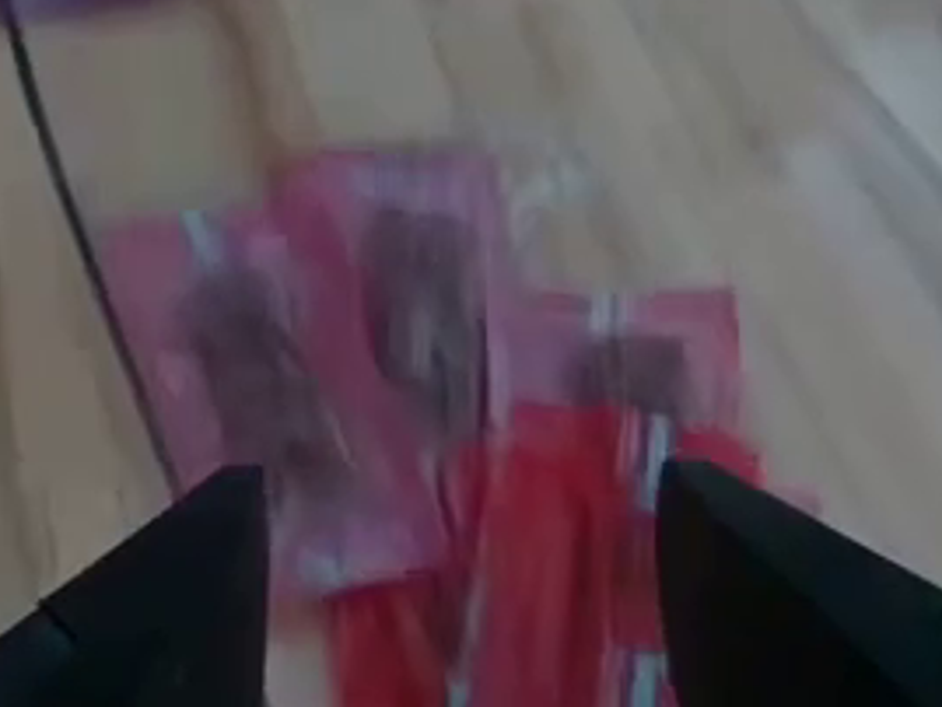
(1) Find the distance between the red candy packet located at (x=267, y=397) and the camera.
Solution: 270 mm.
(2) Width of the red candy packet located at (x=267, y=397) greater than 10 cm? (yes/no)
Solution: No.
